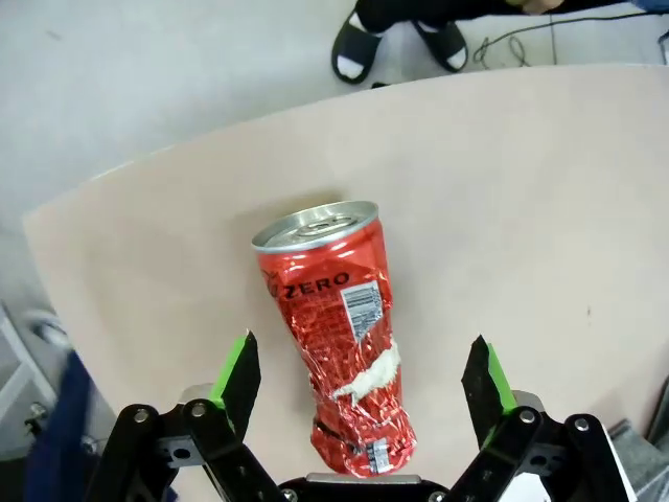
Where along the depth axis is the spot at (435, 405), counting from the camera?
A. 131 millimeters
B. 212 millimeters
B.
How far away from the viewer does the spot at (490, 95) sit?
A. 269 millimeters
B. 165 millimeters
B.
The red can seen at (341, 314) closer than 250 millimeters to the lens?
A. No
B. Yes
B.
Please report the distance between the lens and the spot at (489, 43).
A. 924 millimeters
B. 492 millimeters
A.
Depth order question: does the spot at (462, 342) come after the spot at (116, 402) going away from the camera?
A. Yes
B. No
A.
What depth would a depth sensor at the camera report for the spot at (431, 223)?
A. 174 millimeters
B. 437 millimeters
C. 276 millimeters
A.
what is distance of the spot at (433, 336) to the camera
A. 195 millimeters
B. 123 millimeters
A.
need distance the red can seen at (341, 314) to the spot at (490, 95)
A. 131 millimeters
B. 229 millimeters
A.
